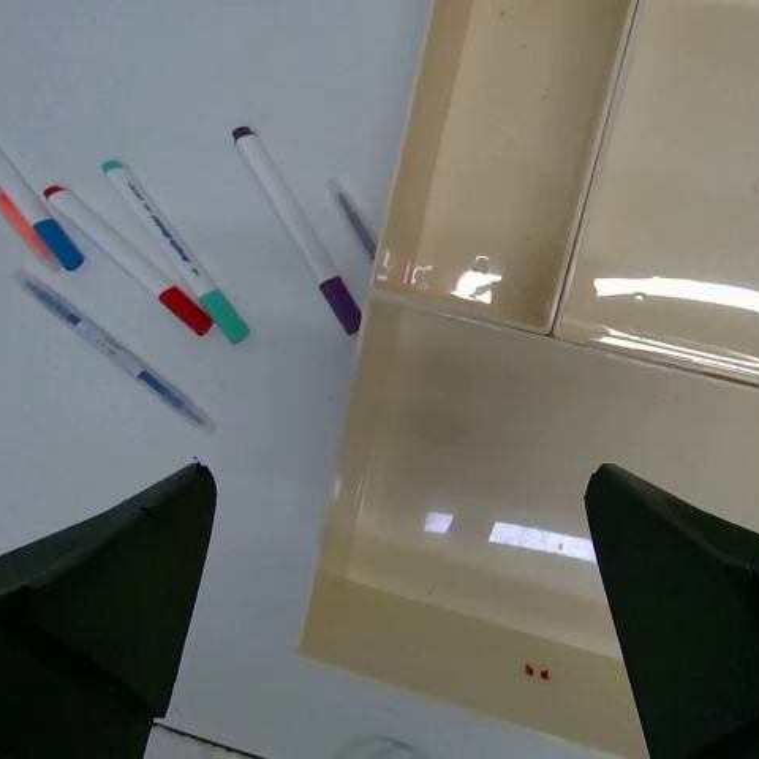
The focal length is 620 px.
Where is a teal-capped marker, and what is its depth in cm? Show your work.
Location: (120, 177)
Edges: (108, 161), (242, 339)
Size in pixels = sqrt((242 - 108)^2 + (339 - 161)^2) = 223 px
True size ≈ 12.6 cm
Depth = focal length * true size / size in pixels = 620 * 12.6 / 223 = 35.0 cm
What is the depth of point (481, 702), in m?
0.271
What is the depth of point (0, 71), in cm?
35.3
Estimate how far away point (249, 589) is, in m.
0.370
